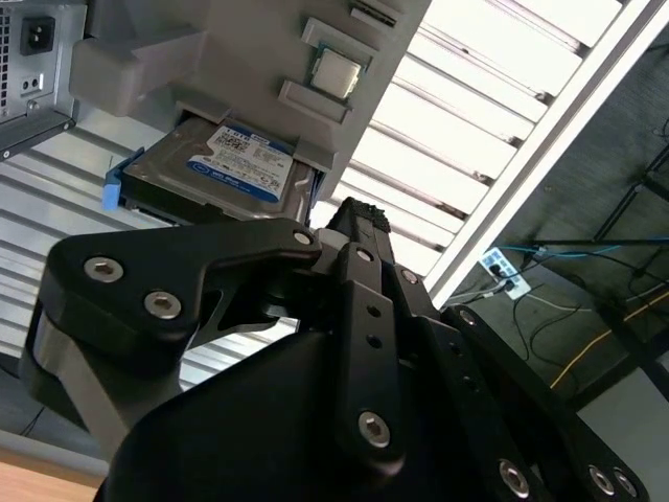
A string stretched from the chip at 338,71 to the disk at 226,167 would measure 0.119 m.
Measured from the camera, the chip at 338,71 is 0.313 m away.
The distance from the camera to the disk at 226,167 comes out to 0.265 m.
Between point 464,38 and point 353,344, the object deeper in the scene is point 464,38.
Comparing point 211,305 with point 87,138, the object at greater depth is point 87,138.
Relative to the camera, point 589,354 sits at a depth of 1.586 m.
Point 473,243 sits 0.410 m from the camera.
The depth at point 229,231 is 0.101 m.
